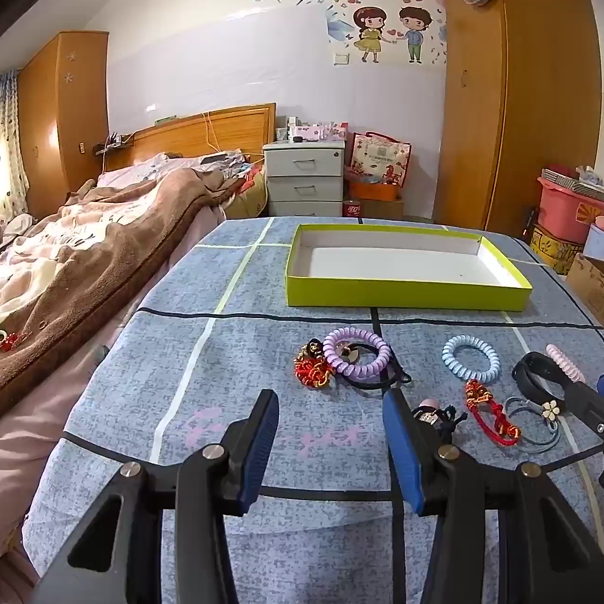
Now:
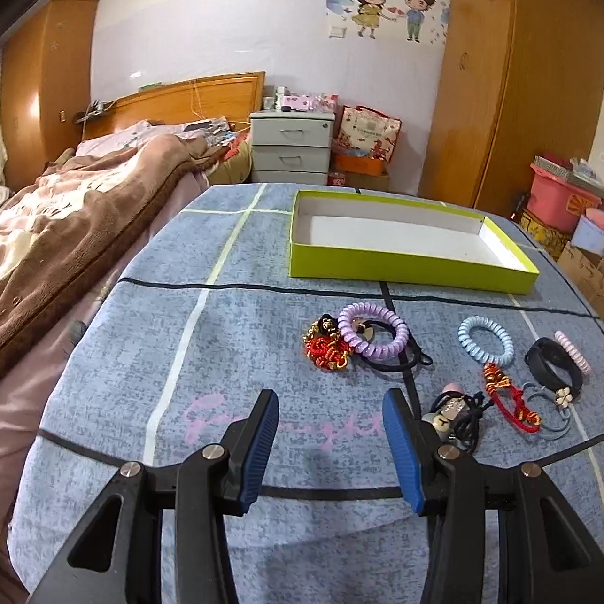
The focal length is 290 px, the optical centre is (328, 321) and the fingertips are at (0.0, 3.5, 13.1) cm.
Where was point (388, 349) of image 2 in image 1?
[366, 369]
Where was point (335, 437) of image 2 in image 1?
[311, 445]
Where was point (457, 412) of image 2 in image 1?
[430, 425]
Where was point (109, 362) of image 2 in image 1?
[127, 379]
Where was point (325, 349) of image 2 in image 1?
[309, 369]
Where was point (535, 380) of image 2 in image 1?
[521, 394]
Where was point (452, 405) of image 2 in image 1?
[425, 419]
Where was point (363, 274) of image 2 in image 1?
[356, 301]
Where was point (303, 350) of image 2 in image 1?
[292, 371]
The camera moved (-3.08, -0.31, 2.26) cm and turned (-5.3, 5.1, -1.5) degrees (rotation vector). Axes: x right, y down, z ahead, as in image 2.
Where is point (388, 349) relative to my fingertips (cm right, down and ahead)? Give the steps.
Same point in image 1: (366, 369)
Lens distortion: small
Without the rotation = (366, 369) rotated by (5.3, -5.1, 1.5) degrees = (339, 342)
Parallax in x = 339 - 388 = -49 px
Pixels from centre = 339 - 328 = 11 px
Depth = (focal length * move right - pixels from centre * move ahead) / parallax = (290 * (-3.08) - 11 * 2.26) / (-49) = (-893.2 - 24.86) / (-49) = -918.06 / (-49) = 18.7 cm
Right of the camera = (x - centre x) * depth / focal length = (388 - 328) * 18.7 / 290 = 3.9 cm
Down from the camera = (y - centre y) * depth / focal length = (349 - 321) * 18.7 / 290 = 1.8 cm
Offset = (right, down, depth) - fingertips = (3.9, 1.8, 18.7) - (0.0, 3.5, 13.1) = (3.9, -1.7, 5.6) cm
Between the fingers? no
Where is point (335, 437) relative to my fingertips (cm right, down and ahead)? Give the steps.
Same point in image 1: (311, 445)
Lens distortion: small
Without the rotation = (311, 445) rotated by (5.3, -5.1, 1.5) degrees = (283, 415)
Parallax in x = 283 - 335 = -52 px
Pixels from centre = 283 - 328 = -45 px
Depth = (focal length * move right - pixels from centre * move ahead) / parallax = (290 * (-3.08) - (-45) * 2.26) / (-52) = (-893.2 - (-101.7)) / (-52) = -791.5 / (-52) = 15.2 cm
Right of the camera ≈ 0.3 cm
Down from the camera ≈ 6.5 cm
Offset = (right, down, depth) - fingertips = (0.3, 6.5, 15.2) - (0.0, 3.5, 13.1) = (0.3, 3.0, 2.1) cm
Between the fingers? no
